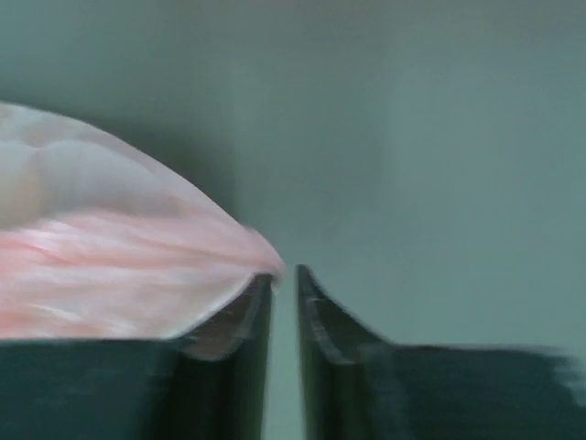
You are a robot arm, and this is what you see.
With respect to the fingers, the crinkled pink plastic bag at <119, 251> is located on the left.
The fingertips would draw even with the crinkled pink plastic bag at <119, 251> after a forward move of 4.5 cm.
